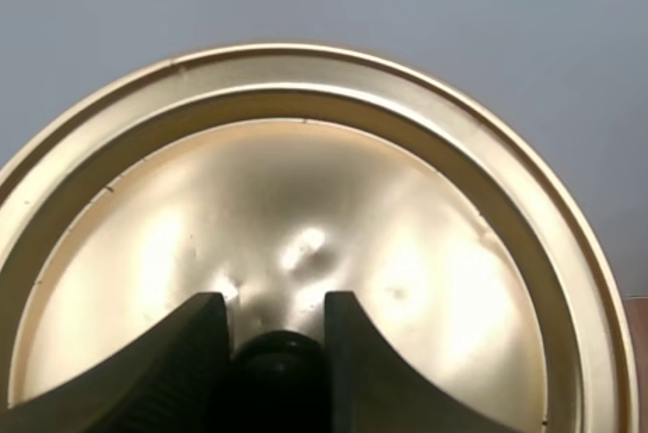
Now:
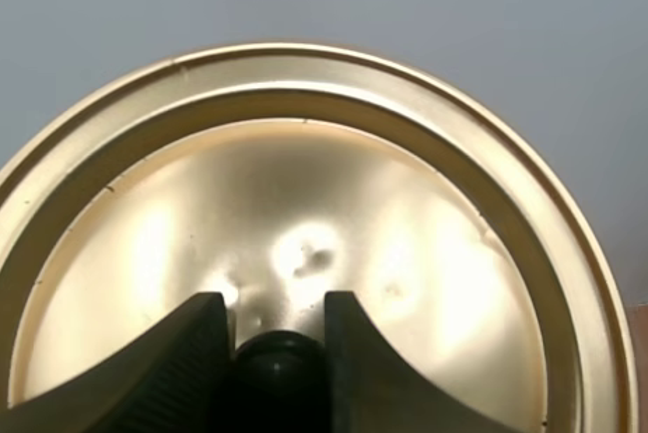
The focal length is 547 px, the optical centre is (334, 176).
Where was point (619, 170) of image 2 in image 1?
[625, 157]
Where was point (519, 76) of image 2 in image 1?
[529, 51]
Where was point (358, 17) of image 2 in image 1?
out of view
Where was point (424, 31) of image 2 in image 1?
out of view
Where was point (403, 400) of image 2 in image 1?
on the gripper
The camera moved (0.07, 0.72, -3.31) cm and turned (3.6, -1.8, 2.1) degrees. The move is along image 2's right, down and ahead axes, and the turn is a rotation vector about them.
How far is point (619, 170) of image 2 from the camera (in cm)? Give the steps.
Match in image 1: (625, 157)
Lens distortion: small
Corrected for the turn = (625, 157) rotated by (-3.6, 1.8, -2.1) degrees = (647, 180)
Disparity in x = 647 - 619 = 28 px
Pixels from centre = 647 - 334 = 313 px
Depth = (focal length * move right - pixels from centre * move ahead) / disparity = (547 * 0.07 - 313 * (-3.31)) / 28 = (38.29 - (-1036.03)) / 28 = 1074.32 / 28 = 38.4 cm
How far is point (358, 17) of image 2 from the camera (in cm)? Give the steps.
Match in image 1: out of view, so can't triangulate
Depth ≈ 30.6 cm
